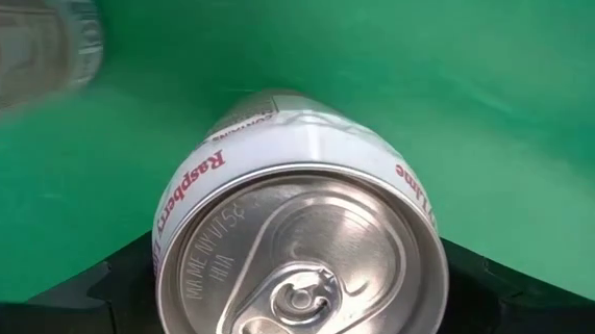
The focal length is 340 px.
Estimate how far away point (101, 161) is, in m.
0.206
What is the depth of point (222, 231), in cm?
6.9
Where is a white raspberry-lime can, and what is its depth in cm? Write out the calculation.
Location: (302, 261)
Opposite edges: (153, 228), (436, 228)
Apparent size = 436 − 153 = 283 px
Physical size ≈ 6.0 cm
Distance = focal length × physical size / apparent size = 340 × 6.0 / 283 = 7.2 cm
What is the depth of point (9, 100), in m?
0.108
